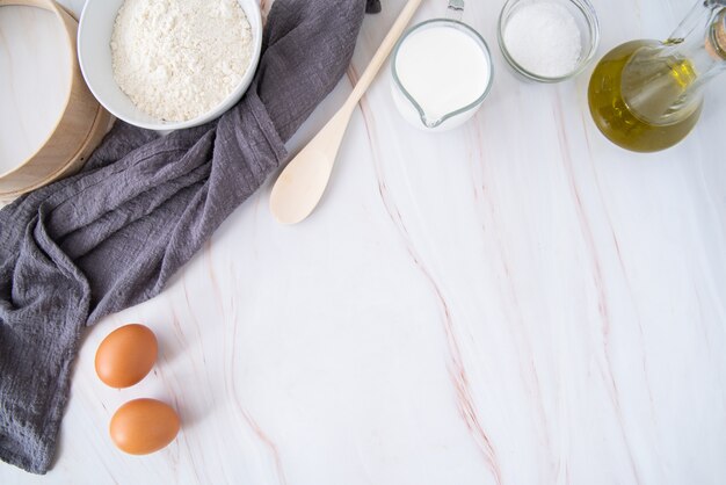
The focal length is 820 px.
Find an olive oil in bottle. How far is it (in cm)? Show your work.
Position in the image: (651, 105)
Opposite edges: (593, 72), (690, 130)
Apparent size = √((690 - 593)² + (130 - 72)²) = 113 px
Actual size ≈ 9.1 cm
Distance = focal length · actual size / apparent size = 820 · 9.1 / 113 = 66.0 cm
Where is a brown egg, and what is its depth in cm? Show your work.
Position in the image: (144, 426)
Opposite edges: (110, 433), (178, 419)
Apparent size = √((178 - 110)² + (433 - 419)²) = 69 px
Actual size ≈ 5.5 cm
Distance = focal length · actual size / apparent size = 820 · 5.5 / 69 = 65.4 cm
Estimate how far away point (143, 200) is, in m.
0.690
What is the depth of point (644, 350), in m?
0.692
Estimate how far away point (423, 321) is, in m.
0.694
